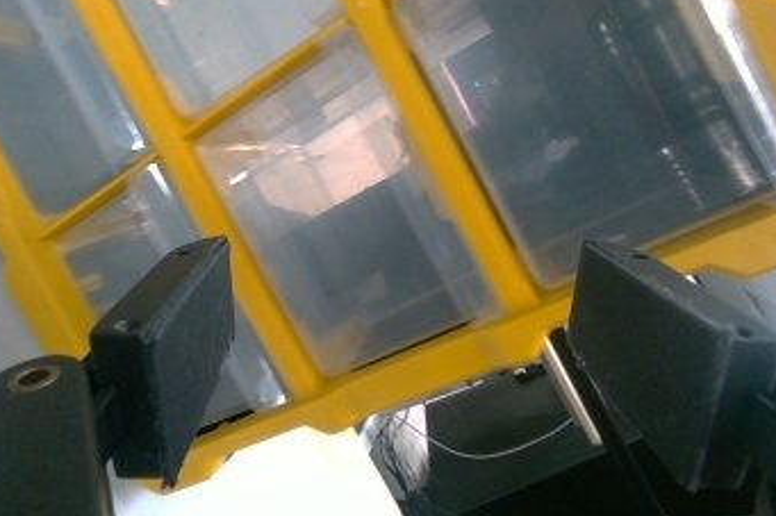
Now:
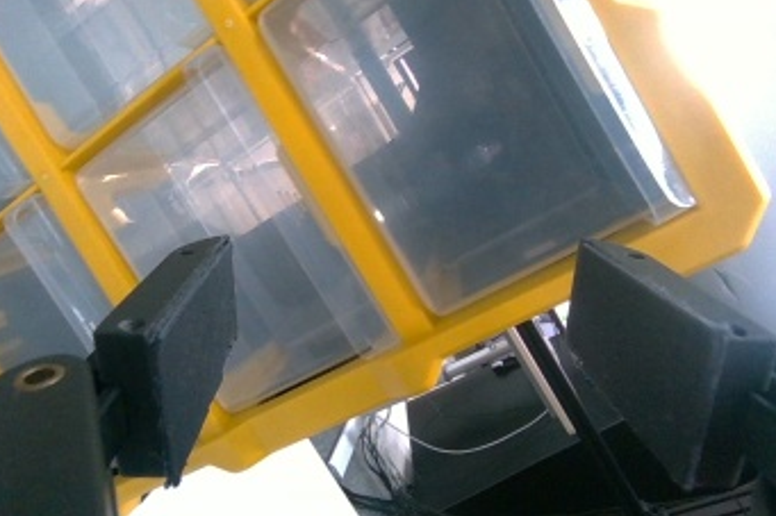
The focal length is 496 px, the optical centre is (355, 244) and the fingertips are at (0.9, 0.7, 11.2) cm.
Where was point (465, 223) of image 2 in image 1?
[577, 198]
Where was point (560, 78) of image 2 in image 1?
[689, 63]
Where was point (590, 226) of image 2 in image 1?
[708, 206]
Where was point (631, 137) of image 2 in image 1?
[764, 122]
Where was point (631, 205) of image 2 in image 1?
[752, 188]
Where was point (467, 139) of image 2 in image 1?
[583, 117]
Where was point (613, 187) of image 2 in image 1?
[735, 170]
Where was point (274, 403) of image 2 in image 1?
[372, 369]
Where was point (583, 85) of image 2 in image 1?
[718, 70]
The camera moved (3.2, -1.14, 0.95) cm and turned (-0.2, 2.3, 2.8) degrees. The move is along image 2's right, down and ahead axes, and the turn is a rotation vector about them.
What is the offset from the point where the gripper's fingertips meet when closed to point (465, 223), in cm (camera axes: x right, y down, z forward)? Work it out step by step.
Match in image 1: (577, 198)
Lens distortion: small
Corrected for the turn = (577, 198) rotated by (0.2, -2.3, -2.8) degrees = (551, 187)
Disparity in x = 551 - 465 = 86 px
Pixels from centre = 551 - 355 = 196 px
Depth = (focal length · move right - pixels from centre · move ahead) / disparity = (496 · 3.2 - 196 · 0.95) / 86 = (1587.2 - 186.2) / 86 = 1401 / 86 = 16.3 cm
Right of the camera = (x - centre x) · depth / focal length = (465 - 355) · 16.3 / 496 = 3.6 cm
Down from the camera = (y - centre y) · depth / focal length = (223 - 244) · 16.3 / 496 = -0.7 cm
Offset = (right, down, depth) - fingertips = (3.6, -0.7, 16.3) - (0.9, 0.7, 11.2) = (2.7, -1.4, 5.1) cm
Between the fingers? no
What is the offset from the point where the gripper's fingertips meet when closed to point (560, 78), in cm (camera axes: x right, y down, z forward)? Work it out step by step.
Match in image 1: (689, 63)
Lens distortion: small
Corrected for the turn = (689, 63) rotated by (0.2, -2.3, -2.8) degrees = (652, 50)
Disparity in x = 652 - 560 = 92 px
Pixels from centre = 652 - 355 = 297 px
Depth = (focal length · move right - pixels from centre · move ahead) / disparity = (496 · 3.2 - 297 · 0.95) / 92 = (1587.2 - 282.15) / 92 = 1305.05 / 92 = 14.2 cm
Right of the camera = (x - centre x) · depth / focal length = (560 - 355) · 14.2 / 496 = 5.9 cm
Down from the camera = (y - centre y) · depth / focal length = (78 - 244) · 14.2 / 496 = -4.8 cm
Offset = (right, down, depth) - fingertips = (5.9, -4.8, 14.2) - (0.9, 0.7, 11.2) = (5.0, -5.5, 3.0) cm
Between the fingers? no
